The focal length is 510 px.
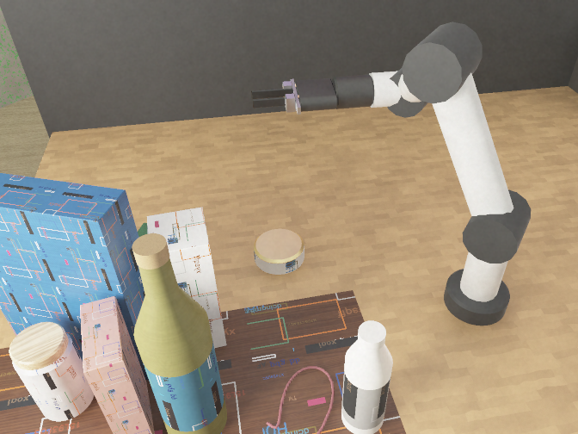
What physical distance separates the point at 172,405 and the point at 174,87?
2.729ft

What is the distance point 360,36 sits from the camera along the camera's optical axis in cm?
120.3

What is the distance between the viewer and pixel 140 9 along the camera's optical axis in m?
1.099

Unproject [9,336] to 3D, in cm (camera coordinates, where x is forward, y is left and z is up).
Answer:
(77.7, 40.9, -17.5)

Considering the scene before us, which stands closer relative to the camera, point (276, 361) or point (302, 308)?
point (276, 361)

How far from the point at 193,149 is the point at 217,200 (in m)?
0.203

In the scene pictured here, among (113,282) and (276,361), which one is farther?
(276,361)

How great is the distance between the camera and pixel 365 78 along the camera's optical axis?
804 millimetres

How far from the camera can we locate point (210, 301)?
68.4 cm

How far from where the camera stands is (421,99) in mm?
606

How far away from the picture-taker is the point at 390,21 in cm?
119.1

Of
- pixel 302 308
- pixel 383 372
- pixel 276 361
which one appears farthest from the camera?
pixel 302 308

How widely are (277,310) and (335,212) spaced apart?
26.1 centimetres

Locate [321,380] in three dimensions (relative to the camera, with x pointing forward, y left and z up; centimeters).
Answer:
(69.7, -4.4, -22.2)

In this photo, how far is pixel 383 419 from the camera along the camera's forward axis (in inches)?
25.11

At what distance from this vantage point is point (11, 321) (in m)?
0.695

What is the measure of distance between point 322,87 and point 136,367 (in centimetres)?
48.8
